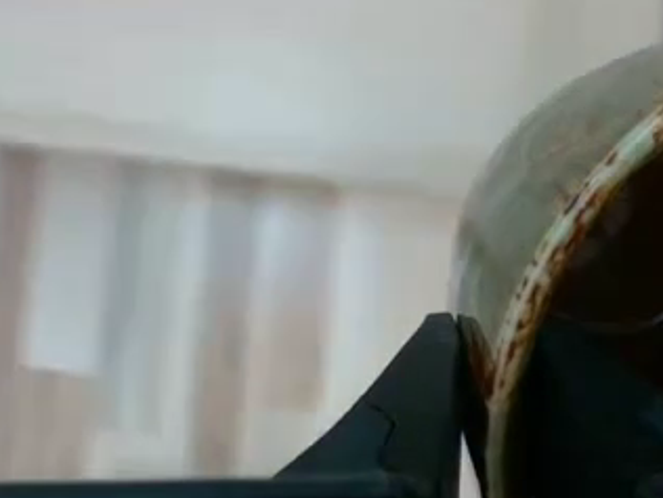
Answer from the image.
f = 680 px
Where along the depth axis is the point at column 259, row 13, counting from the camera?
Answer: 243 millimeters.
Checking: how far is the point at column 410, row 429 from my camera right now?
Answer: 67 millimeters.
depth check: the point at column 638, row 427 vs the point at column 13, row 244, which is farther
Answer: The point at column 13, row 244.
the point at column 601, row 11 further than 400 millimeters from cam
Answer: No.
Depth of the point at column 118, row 333 from the viewer?
Answer: 412 millimeters.
dist the point at column 118, row 333 to the point at column 638, row 427?
Answer: 380 millimeters.
what depth is the point at column 387, row 61 at
Answer: 235 millimeters.
Checking: how far is the point at column 259, row 13 from the point at column 387, row 61?
Answer: 49 millimeters.
